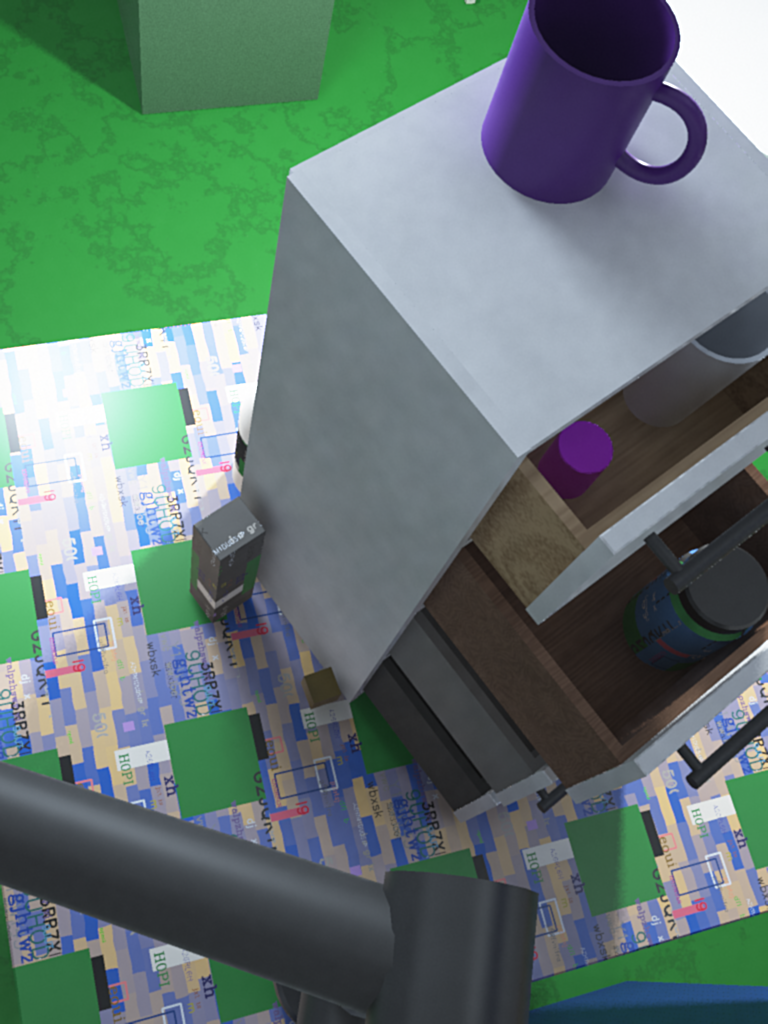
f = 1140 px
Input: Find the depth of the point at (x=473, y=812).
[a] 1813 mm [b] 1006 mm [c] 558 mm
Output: b
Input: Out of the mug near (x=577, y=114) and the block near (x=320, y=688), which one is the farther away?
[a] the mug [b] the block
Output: b
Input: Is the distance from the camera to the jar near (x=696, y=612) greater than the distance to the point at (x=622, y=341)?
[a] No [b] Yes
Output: b
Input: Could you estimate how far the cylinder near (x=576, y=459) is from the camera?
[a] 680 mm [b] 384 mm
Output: a
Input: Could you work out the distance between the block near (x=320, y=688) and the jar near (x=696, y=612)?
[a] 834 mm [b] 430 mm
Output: b
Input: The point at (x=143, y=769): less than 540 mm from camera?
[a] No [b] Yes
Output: a
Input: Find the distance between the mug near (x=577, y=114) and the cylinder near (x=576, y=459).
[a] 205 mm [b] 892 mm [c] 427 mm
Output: a
